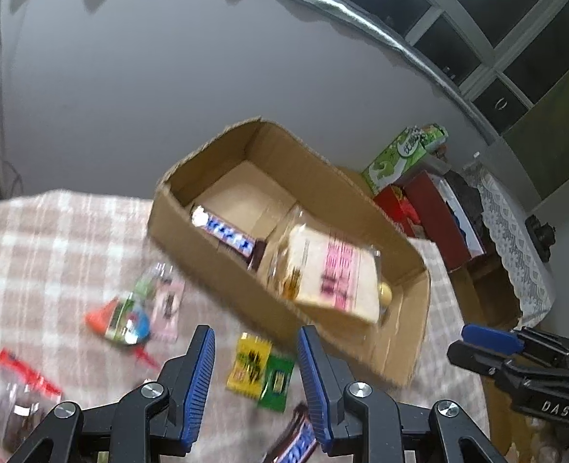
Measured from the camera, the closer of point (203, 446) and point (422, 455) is point (422, 455).
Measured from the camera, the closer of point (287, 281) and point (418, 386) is point (287, 281).
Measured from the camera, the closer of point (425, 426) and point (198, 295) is point (425, 426).
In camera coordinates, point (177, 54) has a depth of 49.6 centimeters.
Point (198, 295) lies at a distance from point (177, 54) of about 50.9 centimeters.
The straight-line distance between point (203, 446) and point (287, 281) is 14.6 centimeters.
